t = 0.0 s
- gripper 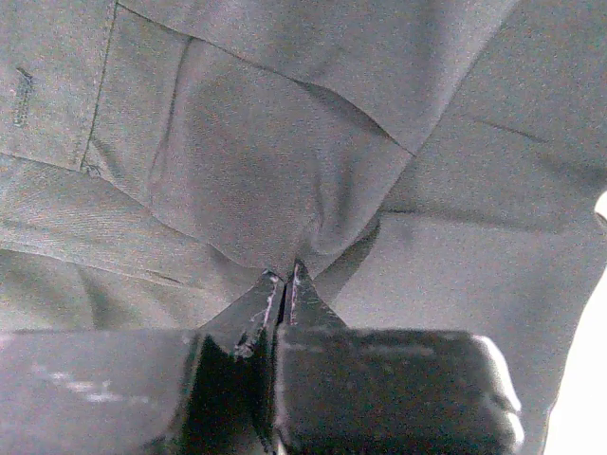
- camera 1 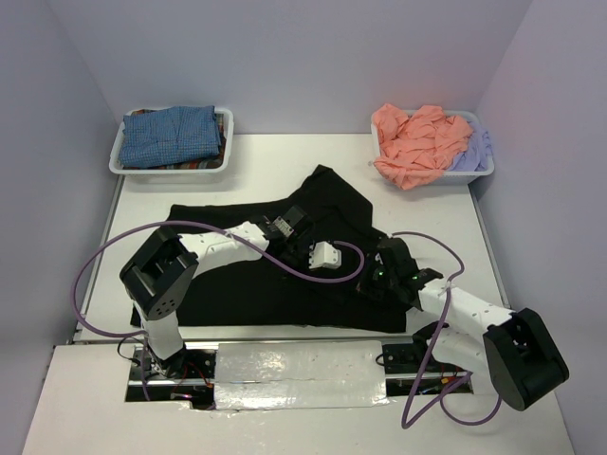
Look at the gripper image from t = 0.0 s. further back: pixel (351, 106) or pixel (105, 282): pixel (105, 282)
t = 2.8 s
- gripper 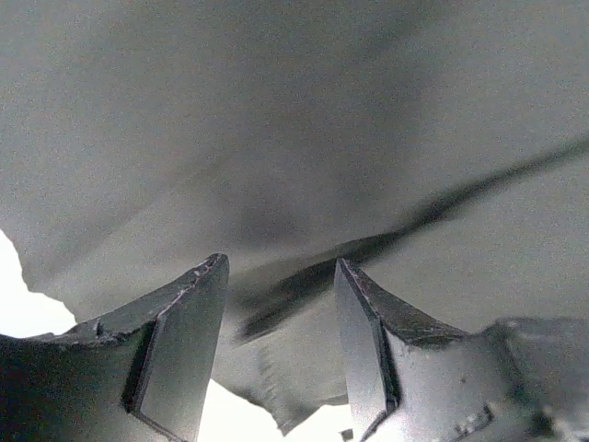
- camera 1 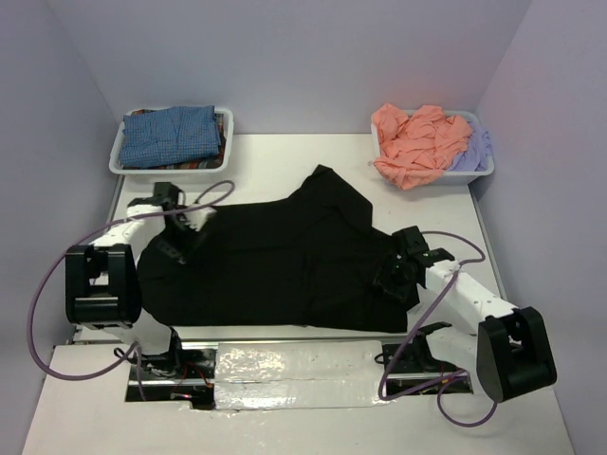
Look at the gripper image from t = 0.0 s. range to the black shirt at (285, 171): 14.6 centimeters
